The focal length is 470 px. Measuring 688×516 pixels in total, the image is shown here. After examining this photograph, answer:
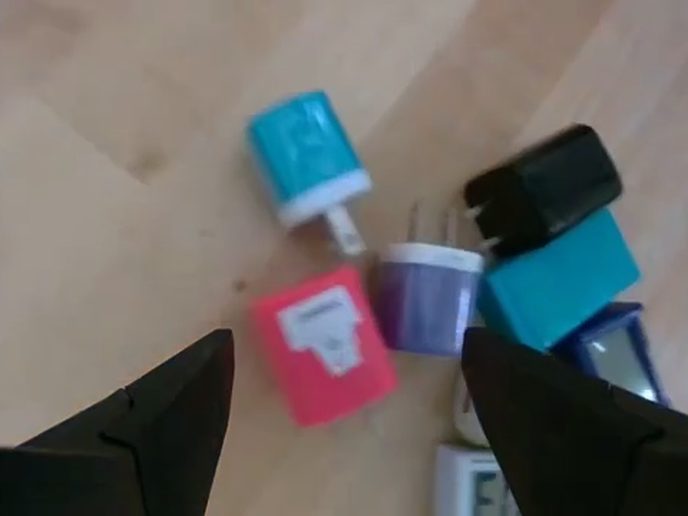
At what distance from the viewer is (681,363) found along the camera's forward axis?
0.712 ft

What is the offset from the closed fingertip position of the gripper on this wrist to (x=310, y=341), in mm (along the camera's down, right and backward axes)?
(3, -10, -20)

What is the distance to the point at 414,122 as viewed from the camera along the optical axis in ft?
0.600

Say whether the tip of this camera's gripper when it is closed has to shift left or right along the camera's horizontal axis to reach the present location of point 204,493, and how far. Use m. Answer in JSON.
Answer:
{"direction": "left", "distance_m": 0.026}

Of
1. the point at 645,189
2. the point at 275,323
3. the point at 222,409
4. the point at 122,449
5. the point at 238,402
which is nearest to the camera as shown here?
the point at 122,449

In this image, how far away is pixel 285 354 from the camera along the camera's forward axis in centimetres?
12.9

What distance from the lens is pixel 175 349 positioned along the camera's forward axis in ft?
0.484

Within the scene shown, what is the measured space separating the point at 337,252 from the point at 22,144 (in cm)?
10.9

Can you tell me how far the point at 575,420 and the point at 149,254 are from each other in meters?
0.126

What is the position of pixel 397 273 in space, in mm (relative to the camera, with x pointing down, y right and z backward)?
(5, 17, -153)

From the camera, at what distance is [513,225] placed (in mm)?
165

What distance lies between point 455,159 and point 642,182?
9.5 cm

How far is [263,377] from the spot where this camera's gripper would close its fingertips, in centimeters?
5.8

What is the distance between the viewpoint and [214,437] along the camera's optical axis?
87mm

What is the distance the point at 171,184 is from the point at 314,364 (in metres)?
0.077

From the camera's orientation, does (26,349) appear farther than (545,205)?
No

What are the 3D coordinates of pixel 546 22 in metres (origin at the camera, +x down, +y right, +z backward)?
(-0.102, 0.087, -0.207)

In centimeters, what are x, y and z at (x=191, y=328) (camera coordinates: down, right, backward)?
(2.3, -5.1, -14.9)

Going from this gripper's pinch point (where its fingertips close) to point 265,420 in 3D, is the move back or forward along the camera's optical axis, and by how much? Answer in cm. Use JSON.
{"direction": "forward", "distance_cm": 4.5}

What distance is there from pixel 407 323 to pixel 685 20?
0.211 meters

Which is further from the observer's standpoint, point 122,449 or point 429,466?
point 429,466

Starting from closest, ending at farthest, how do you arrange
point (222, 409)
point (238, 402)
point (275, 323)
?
point (222, 409), point (275, 323), point (238, 402)

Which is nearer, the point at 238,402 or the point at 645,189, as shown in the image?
the point at 238,402

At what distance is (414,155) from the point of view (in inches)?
7.15

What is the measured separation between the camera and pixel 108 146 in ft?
0.476

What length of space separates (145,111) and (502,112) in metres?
0.139

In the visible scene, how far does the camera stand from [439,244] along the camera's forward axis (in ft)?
0.596
